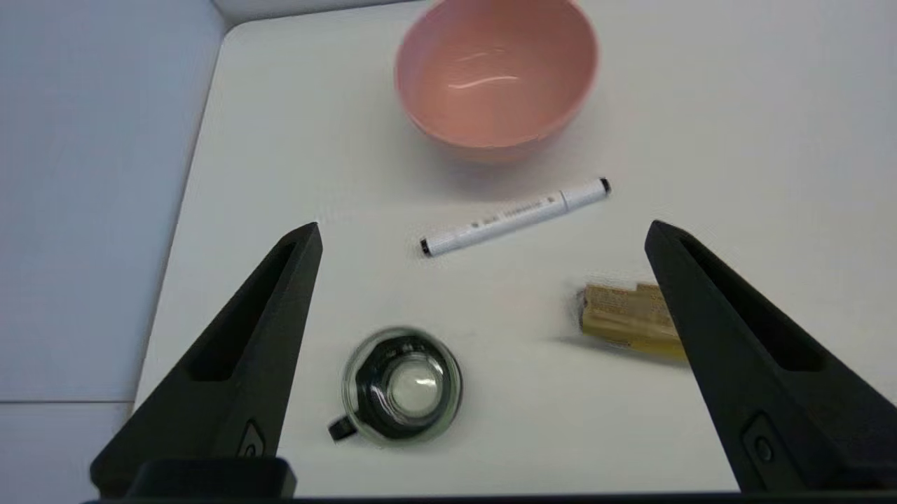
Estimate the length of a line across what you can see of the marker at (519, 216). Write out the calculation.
Physical span ≈ 16.0 cm
Edge pixels: (422, 251), (609, 185)
Span in the image = √((609 − 422)² + (251 − 185)²) = 198 px
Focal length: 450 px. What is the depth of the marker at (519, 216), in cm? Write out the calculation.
Distance = focal length × physical span / span in the image = 450 × 16.0 / 198 = 36.4 cm
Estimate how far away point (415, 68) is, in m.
0.370
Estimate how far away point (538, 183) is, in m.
0.380
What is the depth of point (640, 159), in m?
0.371
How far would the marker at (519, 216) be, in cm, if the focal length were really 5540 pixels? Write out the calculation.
Distance = focal length × physical span / span in the image = 5540 × 16.0 / 198 = 447.7 cm
